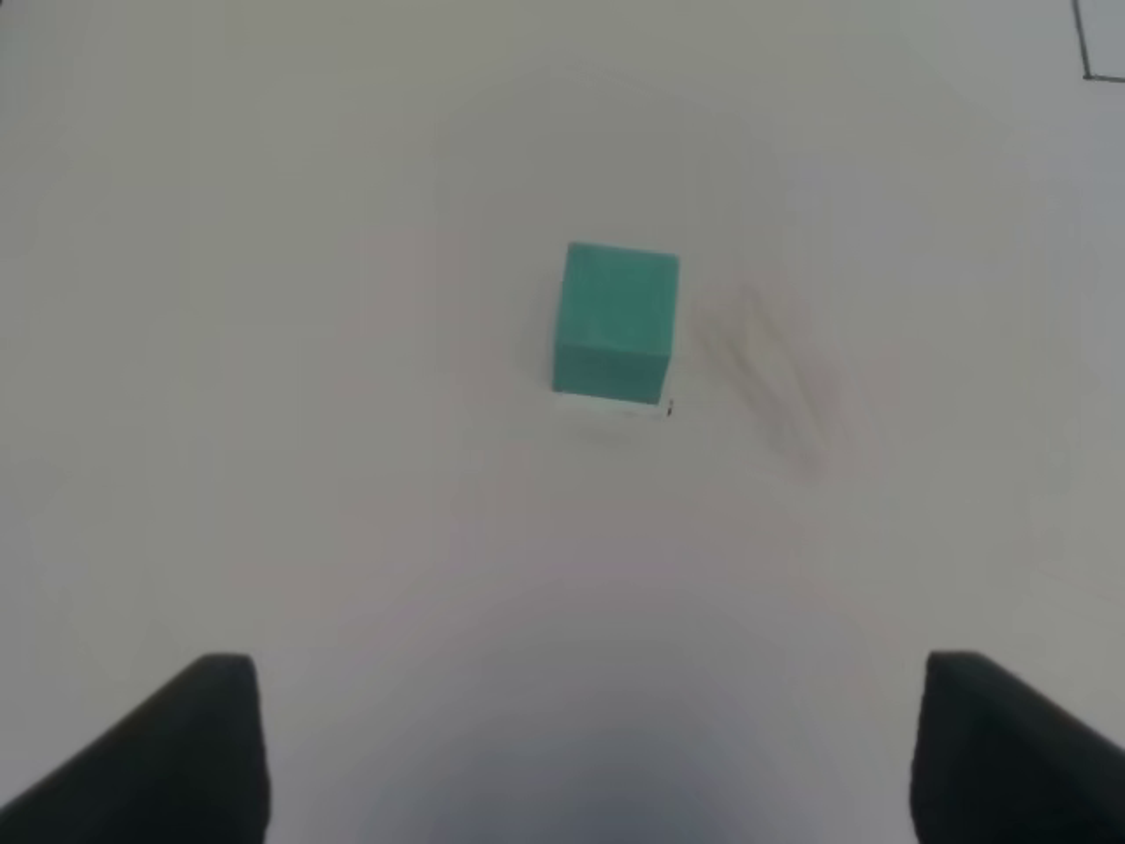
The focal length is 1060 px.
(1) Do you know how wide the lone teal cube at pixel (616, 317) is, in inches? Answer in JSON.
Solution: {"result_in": 1.6}
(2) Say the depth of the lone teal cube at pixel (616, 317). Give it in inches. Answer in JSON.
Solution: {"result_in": 14.2}
